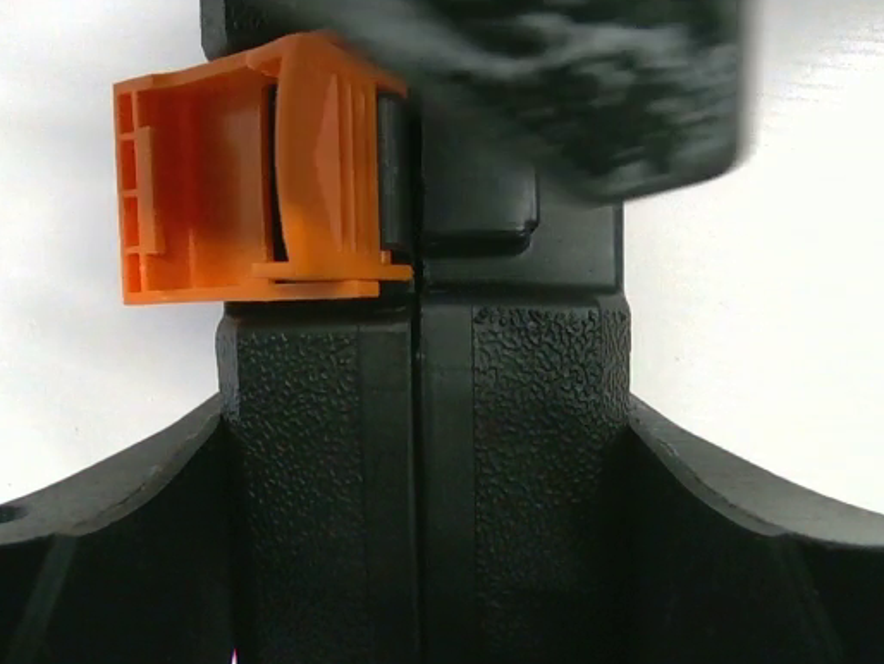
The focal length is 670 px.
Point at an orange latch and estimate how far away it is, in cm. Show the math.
Position in the image: (248, 171)
Edge pixels: (258, 49), (267, 300)
Size in the image = √((267 - 258)² + (300 - 49)²) = 251 px
True size ≈ 4.0 cm
Distance = focal length · true size / size in the image = 670 · 4.0 / 251 = 10.7 cm
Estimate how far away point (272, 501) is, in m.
0.114
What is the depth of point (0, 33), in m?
0.351
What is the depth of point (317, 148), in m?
0.106
